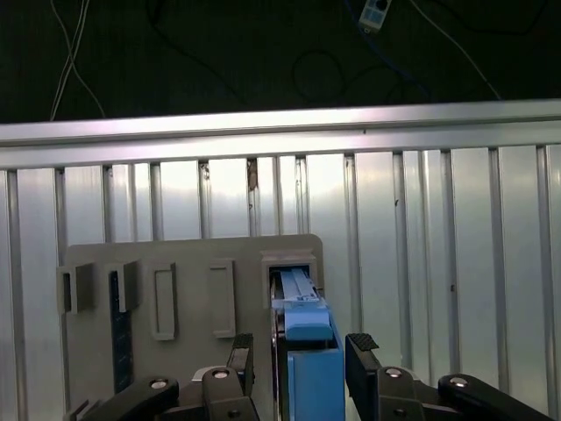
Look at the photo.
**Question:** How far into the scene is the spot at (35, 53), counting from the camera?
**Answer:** 110.7 cm

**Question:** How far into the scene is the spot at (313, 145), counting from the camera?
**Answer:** 28.3 cm

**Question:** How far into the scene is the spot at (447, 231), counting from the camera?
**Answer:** 28.4 cm

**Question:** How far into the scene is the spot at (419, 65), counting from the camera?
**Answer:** 109.3 cm

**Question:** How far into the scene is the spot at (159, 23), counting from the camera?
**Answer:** 110.2 cm

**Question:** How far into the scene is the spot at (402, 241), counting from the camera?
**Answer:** 28.4 cm

